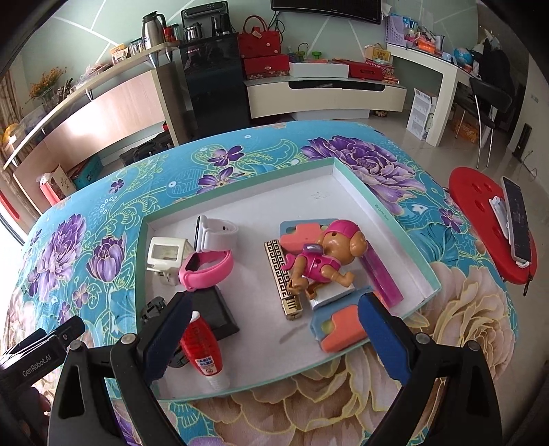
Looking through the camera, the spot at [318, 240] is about 18.5 cm away.
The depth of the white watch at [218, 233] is 19.8 cm.
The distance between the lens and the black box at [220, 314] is 16.6 cm.
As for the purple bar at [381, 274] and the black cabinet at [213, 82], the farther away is the black cabinet.
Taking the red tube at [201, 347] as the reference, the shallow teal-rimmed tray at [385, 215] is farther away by 8.9 cm.
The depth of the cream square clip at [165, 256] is 21.6 cm.
